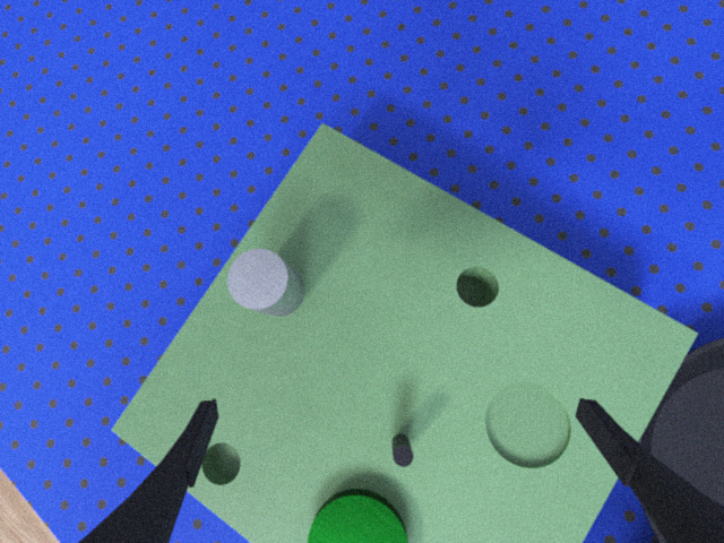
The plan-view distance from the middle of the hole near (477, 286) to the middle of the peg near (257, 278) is 0.09 m.
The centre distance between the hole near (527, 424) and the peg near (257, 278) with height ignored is 0.12 m.
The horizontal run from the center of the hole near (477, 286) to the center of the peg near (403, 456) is 0.08 m.
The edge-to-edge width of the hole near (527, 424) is 0.03 m.
